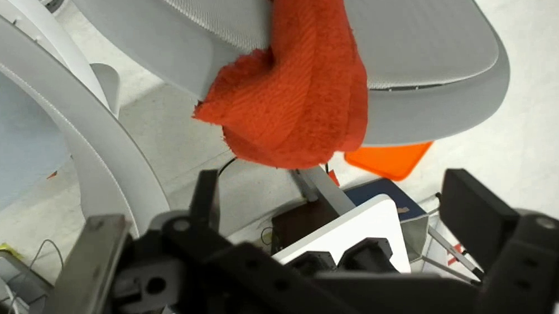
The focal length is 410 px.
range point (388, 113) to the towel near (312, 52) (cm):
10.4
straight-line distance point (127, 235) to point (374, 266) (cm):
90.4
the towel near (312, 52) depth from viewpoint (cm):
27.5
